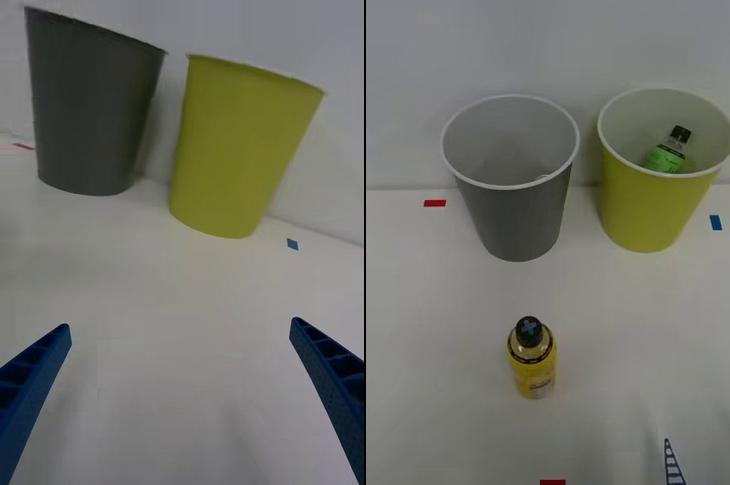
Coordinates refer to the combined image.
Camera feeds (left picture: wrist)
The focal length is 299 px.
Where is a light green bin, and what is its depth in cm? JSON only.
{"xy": [235, 143], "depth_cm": 38.8}
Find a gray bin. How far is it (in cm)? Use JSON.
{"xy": [92, 114], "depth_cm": 41.0}
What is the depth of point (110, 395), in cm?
20.2
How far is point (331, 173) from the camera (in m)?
0.553
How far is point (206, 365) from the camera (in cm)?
24.4
